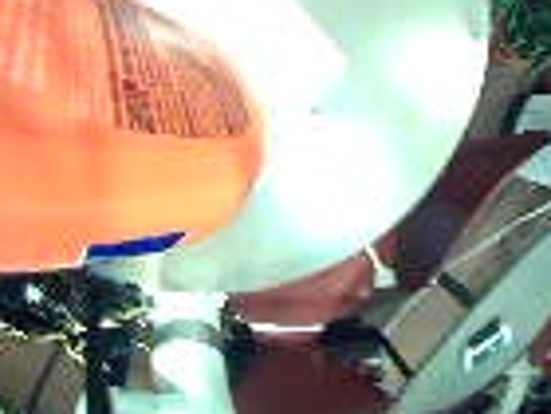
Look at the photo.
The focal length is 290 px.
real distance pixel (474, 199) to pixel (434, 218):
10.1 cm.
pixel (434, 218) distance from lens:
67.0 cm.
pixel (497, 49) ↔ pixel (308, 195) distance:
128.5 cm.
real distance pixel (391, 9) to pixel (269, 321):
96.1 cm.
